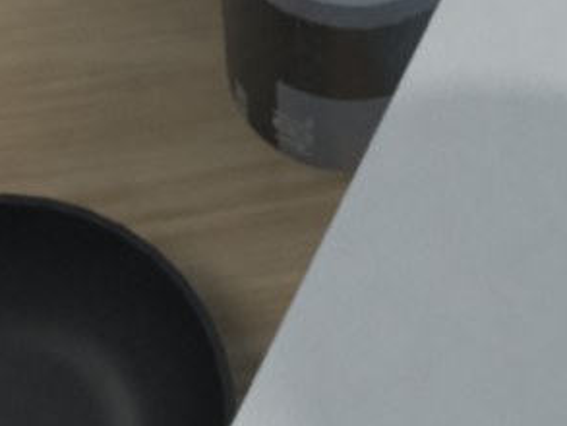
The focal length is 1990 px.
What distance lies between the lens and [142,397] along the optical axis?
57.6 centimetres

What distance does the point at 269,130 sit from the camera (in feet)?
1.95

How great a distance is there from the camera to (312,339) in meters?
0.35

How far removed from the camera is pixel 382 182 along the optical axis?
0.36 m

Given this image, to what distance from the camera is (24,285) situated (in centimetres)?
58.5

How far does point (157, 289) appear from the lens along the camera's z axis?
570 mm
